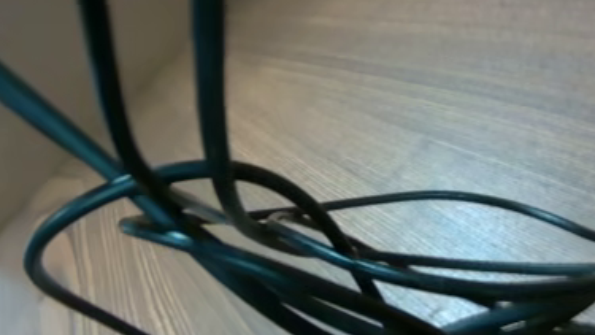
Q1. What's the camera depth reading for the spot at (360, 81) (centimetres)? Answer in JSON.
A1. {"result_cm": 47.3}

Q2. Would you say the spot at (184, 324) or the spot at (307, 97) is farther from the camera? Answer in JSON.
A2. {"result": "spot at (307, 97)"}

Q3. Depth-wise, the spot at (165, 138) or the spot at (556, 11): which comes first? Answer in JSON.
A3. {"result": "spot at (556, 11)"}

